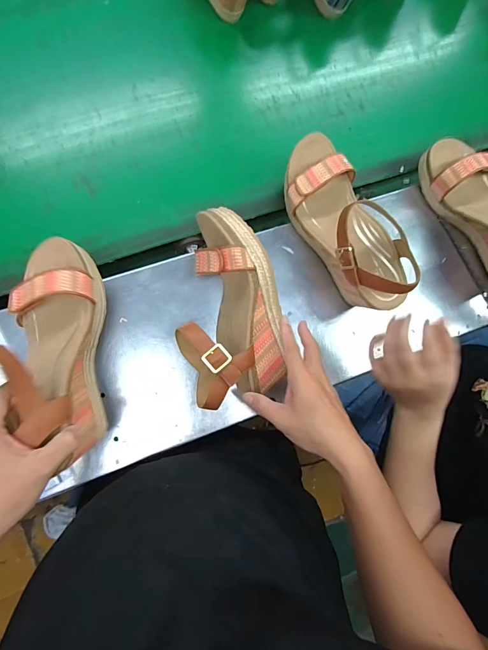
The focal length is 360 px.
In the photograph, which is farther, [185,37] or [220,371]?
[185,37]

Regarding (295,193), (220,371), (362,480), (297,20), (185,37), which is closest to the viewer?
(362,480)

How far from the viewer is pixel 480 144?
0.619 meters

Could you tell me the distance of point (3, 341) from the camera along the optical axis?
46.1 cm

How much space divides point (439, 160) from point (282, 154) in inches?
9.08

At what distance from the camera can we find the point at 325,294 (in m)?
0.526

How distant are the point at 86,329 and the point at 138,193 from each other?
234mm

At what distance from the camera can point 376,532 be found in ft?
1.063

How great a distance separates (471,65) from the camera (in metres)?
0.627

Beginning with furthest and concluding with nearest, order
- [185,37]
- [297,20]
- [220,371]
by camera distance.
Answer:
[297,20]
[185,37]
[220,371]

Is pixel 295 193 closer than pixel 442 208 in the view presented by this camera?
Yes

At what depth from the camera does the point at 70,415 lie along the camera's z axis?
36.3 cm

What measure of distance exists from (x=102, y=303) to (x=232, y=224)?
18.2 centimetres

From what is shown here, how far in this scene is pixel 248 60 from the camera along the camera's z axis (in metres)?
0.562

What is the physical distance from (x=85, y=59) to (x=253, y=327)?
0.460 metres

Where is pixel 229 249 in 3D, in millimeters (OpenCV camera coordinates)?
(-18, -88, 417)

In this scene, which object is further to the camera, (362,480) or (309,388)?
(309,388)

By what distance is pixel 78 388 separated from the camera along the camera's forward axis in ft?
1.279

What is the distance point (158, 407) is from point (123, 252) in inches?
8.83

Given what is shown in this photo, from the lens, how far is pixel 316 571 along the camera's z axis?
1.000ft

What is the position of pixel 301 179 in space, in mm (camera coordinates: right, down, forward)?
(75, -192, 471)

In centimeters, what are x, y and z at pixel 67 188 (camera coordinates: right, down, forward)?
(-25.2, -19.5, 51.0)

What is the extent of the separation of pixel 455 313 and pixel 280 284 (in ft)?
0.942
